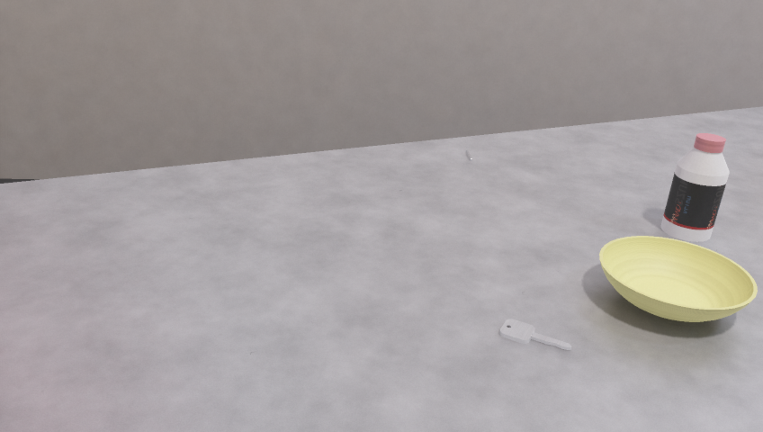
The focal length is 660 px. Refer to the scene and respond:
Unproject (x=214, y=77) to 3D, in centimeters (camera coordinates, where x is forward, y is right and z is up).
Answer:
(289.4, -72.8, 60.3)

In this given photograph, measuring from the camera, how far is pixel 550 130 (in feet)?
3.668

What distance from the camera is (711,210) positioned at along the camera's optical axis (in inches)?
29.03

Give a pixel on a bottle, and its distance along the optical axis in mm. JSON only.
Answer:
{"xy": [696, 190], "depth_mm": 729}

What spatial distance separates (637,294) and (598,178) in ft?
1.223

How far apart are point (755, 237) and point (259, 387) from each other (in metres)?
0.606

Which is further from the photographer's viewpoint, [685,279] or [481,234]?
[481,234]

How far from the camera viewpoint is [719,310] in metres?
0.557

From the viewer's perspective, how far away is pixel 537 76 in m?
3.000

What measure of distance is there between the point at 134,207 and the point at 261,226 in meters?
0.154

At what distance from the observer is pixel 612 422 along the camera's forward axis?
0.475 m

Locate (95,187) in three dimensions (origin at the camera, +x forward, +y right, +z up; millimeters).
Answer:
(802, -346, 34)

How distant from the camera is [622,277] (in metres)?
0.651

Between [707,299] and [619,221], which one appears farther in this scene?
[619,221]

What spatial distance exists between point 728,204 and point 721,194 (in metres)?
0.144

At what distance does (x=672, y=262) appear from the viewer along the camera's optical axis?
2.195 ft

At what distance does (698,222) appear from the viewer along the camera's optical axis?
743mm

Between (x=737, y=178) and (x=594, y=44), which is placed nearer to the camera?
(x=737, y=178)
